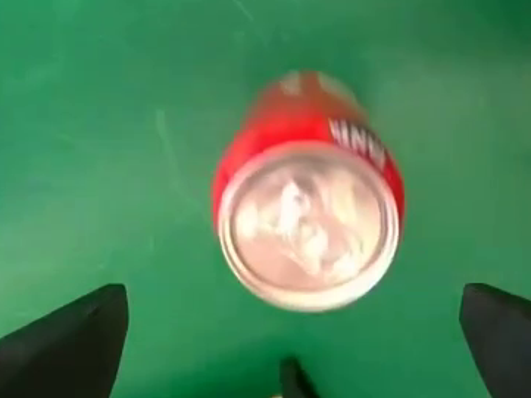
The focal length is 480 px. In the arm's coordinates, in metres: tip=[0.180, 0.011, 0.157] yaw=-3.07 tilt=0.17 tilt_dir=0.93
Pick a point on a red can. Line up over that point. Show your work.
Red can: pixel (308, 193)
Going straight down, the gripper lands at: (312, 223)
Error right in the image: about -0.001 m
Error up in the image: about 0.010 m
Image right, in the arm's axes = (cos(yaw), sin(yaw)) = (cos(-3.07), sin(-3.07)) = (-0.997, -0.072)
Image up, in the arm's axes = (-sin(yaw), cos(yaw)) = (0.072, -0.997)
Move = error right * image right + error up * image up = -0.001 * (-0.997, -0.072) + 0.010 * (0.072, -0.997) = (0.002, -0.010) m
Target = tip + move = (0.180, 0.011) + (0.002, -0.010) = (0.182, 0.001) m
Distance to move = sqrt(0.002^2 + (-0.010)^2) = 0.010 m
Lined up before moving (within 0.02 m)? 0.010 < 0.02, so yes
